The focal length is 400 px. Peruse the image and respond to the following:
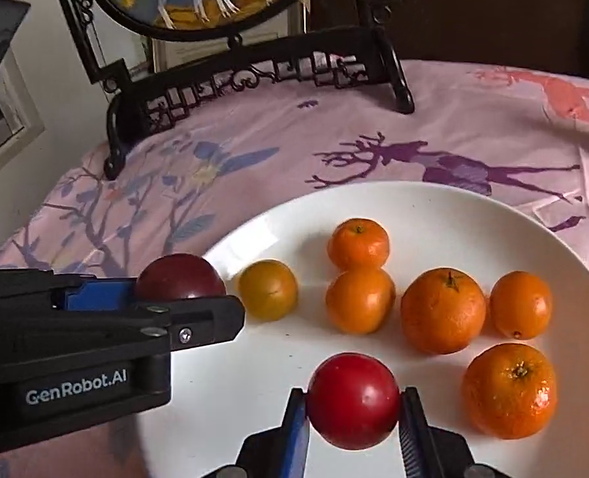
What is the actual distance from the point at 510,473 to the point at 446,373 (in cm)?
6.3

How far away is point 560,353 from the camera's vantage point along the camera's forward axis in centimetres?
17.0

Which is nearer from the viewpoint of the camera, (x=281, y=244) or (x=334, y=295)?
(x=334, y=295)

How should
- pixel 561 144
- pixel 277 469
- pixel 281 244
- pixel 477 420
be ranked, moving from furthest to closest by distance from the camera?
pixel 561 144 → pixel 281 244 → pixel 477 420 → pixel 277 469

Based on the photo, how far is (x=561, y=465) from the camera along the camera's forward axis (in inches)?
5.01

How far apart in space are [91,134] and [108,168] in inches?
40.34

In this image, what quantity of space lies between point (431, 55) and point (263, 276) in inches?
40.17

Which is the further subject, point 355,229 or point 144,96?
point 144,96

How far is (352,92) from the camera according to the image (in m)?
0.490

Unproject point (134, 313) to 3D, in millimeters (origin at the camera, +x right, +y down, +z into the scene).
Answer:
(-44, 19, 102)

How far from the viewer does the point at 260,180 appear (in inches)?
14.48

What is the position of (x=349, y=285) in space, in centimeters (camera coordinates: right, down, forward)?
(2.9, 2.4, 20.8)

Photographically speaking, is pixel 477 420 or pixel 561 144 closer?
pixel 477 420

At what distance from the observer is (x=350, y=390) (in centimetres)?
10.3

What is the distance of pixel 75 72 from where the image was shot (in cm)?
119.4

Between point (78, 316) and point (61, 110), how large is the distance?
56.32 inches

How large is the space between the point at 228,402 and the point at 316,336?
63 millimetres

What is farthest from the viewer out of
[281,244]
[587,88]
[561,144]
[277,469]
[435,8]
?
[435,8]

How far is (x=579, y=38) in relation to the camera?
743 mm

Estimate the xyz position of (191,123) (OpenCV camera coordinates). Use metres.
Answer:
(-0.145, -0.161, 0.528)

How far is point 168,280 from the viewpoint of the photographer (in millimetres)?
156

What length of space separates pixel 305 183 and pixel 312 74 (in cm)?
21.5

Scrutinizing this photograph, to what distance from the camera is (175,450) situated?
173 millimetres
